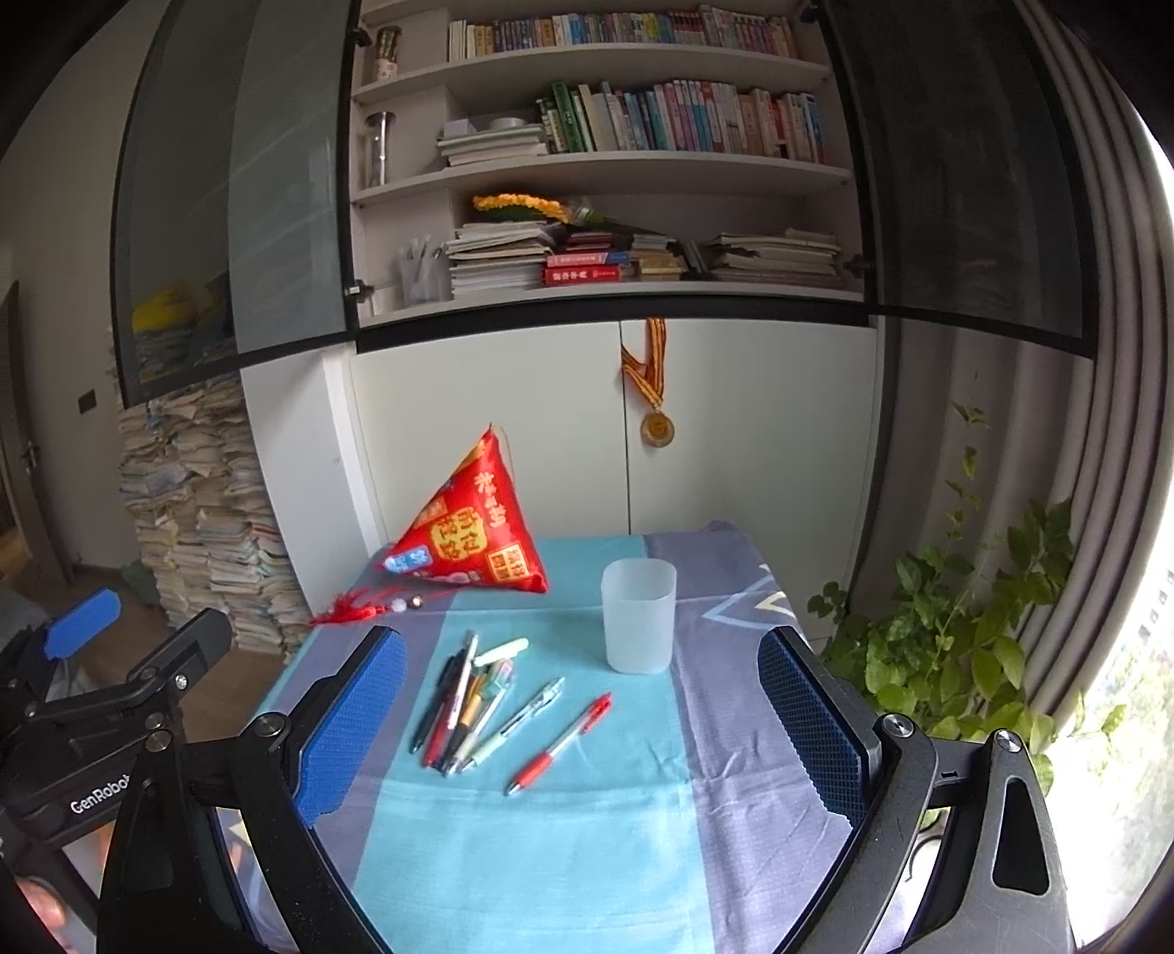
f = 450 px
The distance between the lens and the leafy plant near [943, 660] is 18.3 inches.
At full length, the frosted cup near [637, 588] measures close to 4.4 inches.
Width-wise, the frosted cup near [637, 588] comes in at 2.5 inches.
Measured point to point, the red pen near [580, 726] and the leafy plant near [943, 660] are 20.9 inches apart.
